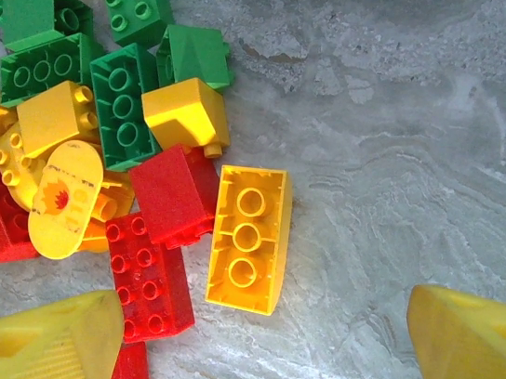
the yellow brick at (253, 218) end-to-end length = 6.4 cm
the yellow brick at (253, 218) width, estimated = 3.5 cm
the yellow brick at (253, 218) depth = 17.0 cm
